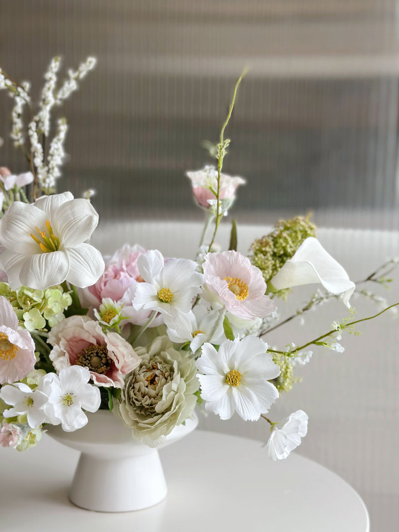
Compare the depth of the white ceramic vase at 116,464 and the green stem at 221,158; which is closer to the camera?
The closer one is the green stem.
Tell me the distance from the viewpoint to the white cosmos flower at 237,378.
I'd estimate 97.5 cm.
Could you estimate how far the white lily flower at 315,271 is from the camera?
Its depth is about 100.3 cm.
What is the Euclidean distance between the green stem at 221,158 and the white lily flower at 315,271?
Looks like 15.6 cm.
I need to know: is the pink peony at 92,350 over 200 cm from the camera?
No.
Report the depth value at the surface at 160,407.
Looks like 102.7 cm.
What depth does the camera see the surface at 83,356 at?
That's 103.0 cm.
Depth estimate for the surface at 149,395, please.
Its depth is about 103.5 cm.
